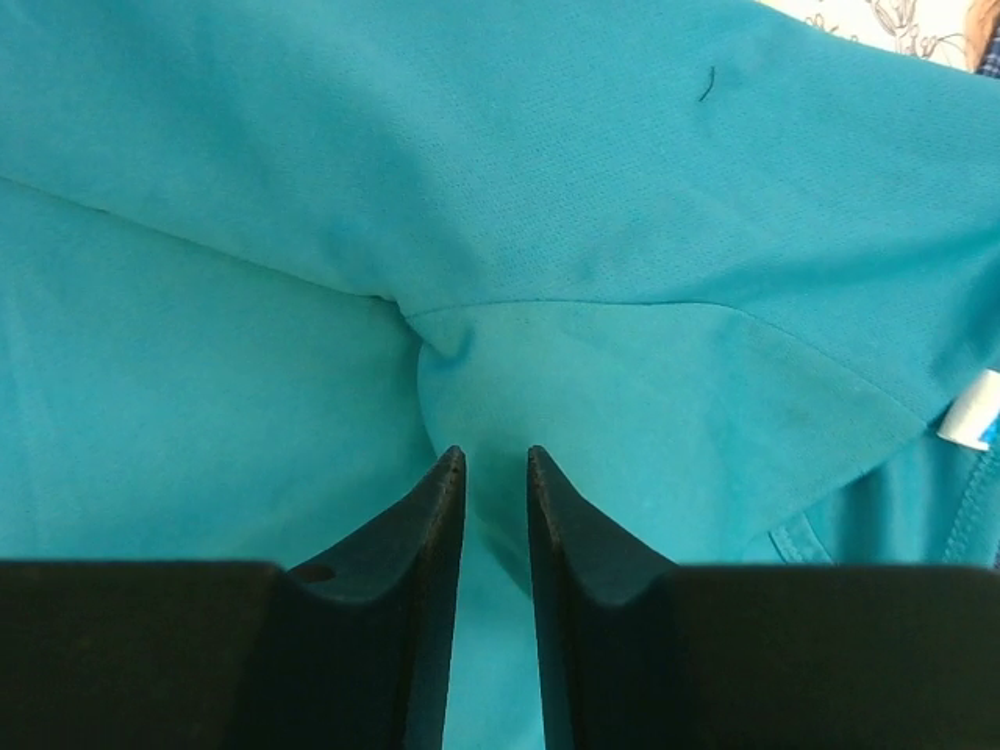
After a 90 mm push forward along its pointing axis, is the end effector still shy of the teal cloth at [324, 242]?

No

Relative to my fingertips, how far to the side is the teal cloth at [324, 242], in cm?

left by 4.8

